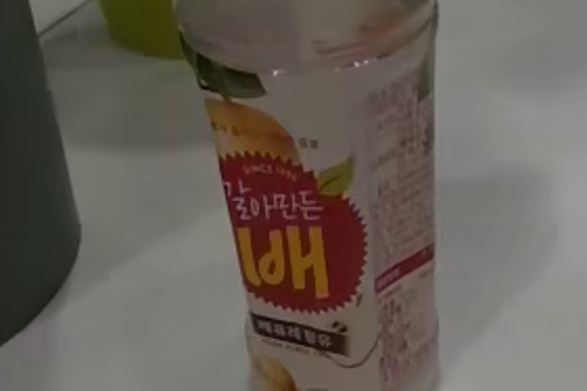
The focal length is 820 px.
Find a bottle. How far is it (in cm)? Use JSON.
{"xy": [308, 17], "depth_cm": 18.7}
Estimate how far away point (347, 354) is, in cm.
25.4
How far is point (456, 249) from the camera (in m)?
0.351
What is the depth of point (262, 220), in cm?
22.8
